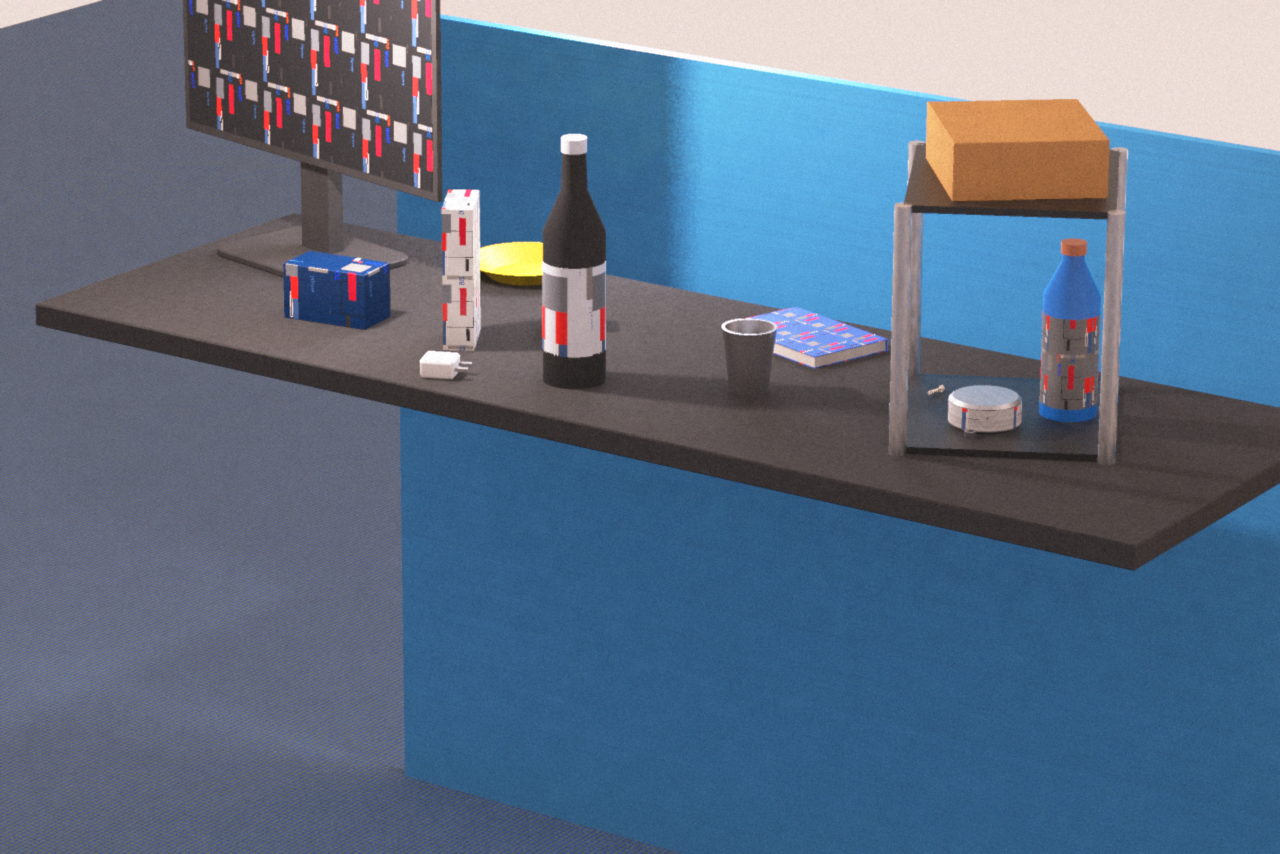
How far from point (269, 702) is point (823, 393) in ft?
5.80

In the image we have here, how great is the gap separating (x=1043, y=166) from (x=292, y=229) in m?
1.31

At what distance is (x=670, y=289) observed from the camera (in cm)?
563.1

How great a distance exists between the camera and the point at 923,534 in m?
5.82

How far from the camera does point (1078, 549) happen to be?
4762 millimetres

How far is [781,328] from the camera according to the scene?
17.778 ft

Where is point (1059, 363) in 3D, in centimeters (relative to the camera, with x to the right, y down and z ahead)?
(48.7, -7.4, 507.5)

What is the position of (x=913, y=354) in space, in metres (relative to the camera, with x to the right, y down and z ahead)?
(0.329, -0.087, 5.251)

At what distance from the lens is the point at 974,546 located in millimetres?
5778

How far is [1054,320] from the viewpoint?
5063 millimetres

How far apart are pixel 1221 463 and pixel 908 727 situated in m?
1.05

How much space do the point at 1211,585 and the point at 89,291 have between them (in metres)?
1.49

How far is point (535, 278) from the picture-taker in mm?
5624

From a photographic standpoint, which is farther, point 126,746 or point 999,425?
point 126,746

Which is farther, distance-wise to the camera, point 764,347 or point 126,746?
point 126,746

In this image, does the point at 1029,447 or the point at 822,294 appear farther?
the point at 822,294

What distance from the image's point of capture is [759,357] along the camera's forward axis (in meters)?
5.19
